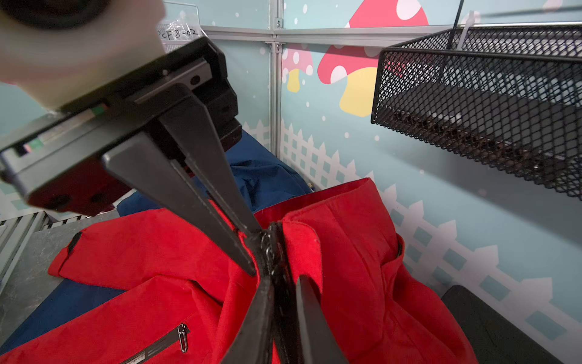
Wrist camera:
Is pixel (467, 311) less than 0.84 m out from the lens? yes
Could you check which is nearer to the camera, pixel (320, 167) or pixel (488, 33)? pixel (488, 33)
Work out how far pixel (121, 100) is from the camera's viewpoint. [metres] about 0.089 m
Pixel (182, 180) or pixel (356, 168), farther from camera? pixel (356, 168)
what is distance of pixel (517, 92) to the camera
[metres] about 0.154 m
